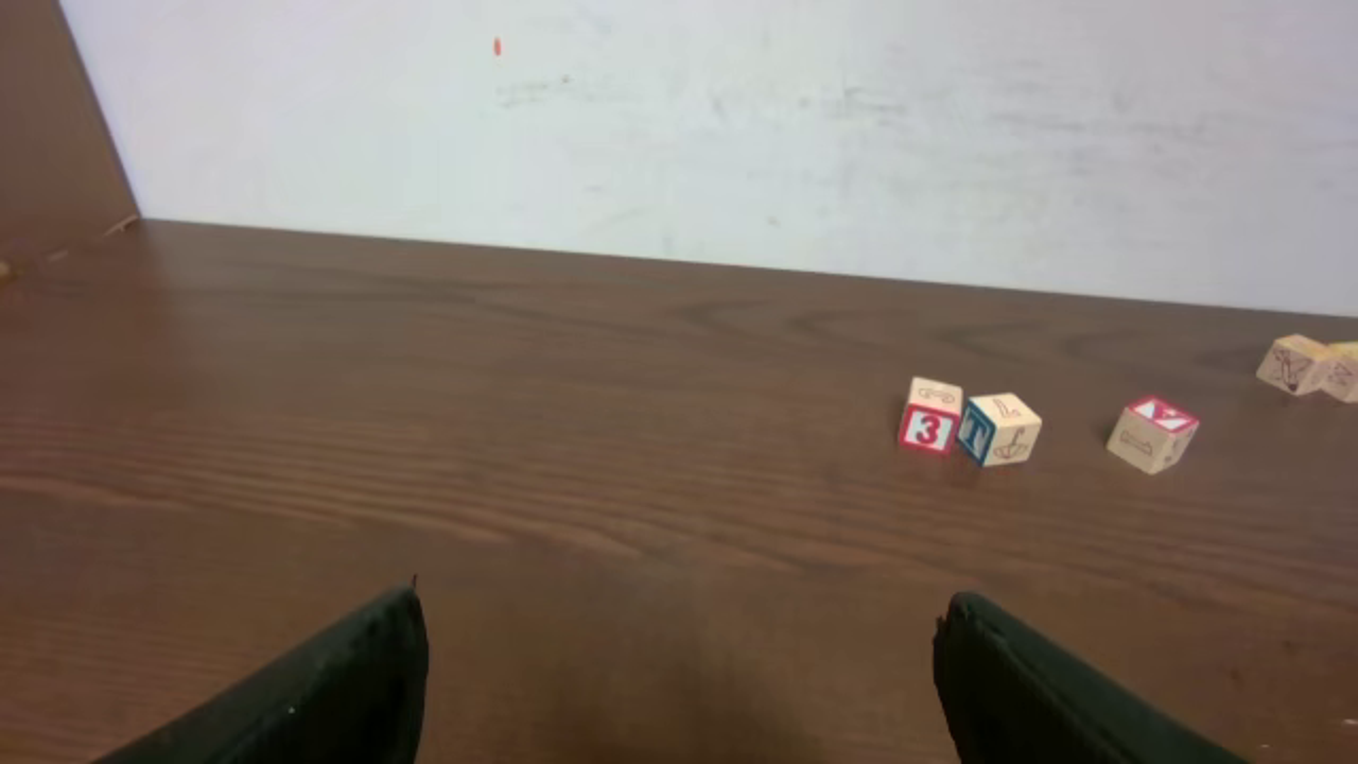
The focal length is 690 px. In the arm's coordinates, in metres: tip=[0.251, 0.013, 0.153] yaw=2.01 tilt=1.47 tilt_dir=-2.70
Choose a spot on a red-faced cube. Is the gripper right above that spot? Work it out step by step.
Red-faced cube: at (930, 417)
Going straight down, the gripper lands: below the image
Gap right in the image ≈ 0.145 m
Gap up in the image ≈ 0.255 m
Image right, in the arm's axes = (cos(yaw), sin(yaw)) = (cos(2.01), sin(2.01)) = (-0.425, 0.905)
Image up, in the arm's axes = (-sin(yaw), cos(yaw)) = (-0.905, -0.425)
Move = gap right × image right + gap up × image up = 0.145 × (-0.425, 0.905) + 0.255 × (-0.905, -0.425) = (-0.292, 0.023) m
Target = tip + move = (0.251, 0.013) + (-0.292, 0.023) = (-0.041, 0.036) m
Length of the move = √((-0.292)² + 0.023²) = 0.293 m
Lined up (within 0.02 m)? 0.293 ≥ 0.02, so no
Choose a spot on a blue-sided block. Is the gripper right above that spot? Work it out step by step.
Blue-sided block: at (979, 427)
Going straight down, the gripper lands: below the image
Gap right in the image ≈ 0.173 m
Gap up in the image ≈ 0.250 m
Image right, in the arm's axes = (cos(yaw), sin(yaw)) = (cos(2.01), sin(2.01)) = (-0.425, 0.905)
Image up, in the arm's axes = (-sin(yaw), cos(yaw)) = (-0.905, -0.425)
Move = gap right × image right + gap up × image up = 0.173 × (-0.425, 0.905) + 0.250 × (-0.905, -0.425) = (-0.300, 0.050) m
Target = tip + move = (0.251, 0.013) + (-0.300, 0.050) = (-0.049, 0.063) m
Length of the move = √((-0.300)² + 0.050²) = 0.304 m
Lined up (within 0.02 m)? 0.304 ≥ 0.02, so no
